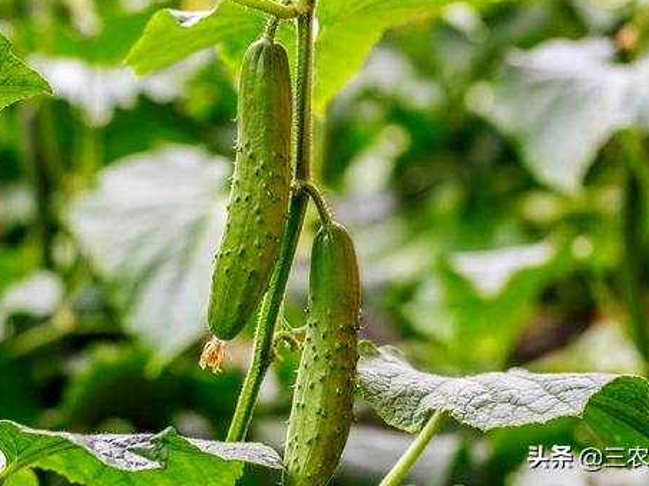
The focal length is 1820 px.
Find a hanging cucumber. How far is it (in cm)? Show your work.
Location: (254, 189)
Endpoints: (234, 336), (274, 43)
Size in the image = sqrt((274 - 234)^2 + (336 - 43)^2) = 296 px
True size ≈ 11.6 cm
Distance = focal length * true size / size in the image = 1820 * 11.6 / 296 = 71.3 cm
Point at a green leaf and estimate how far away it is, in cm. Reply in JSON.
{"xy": [337, 22], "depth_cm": 80.9}
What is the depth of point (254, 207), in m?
0.712
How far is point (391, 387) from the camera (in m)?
0.747
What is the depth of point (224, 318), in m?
0.715
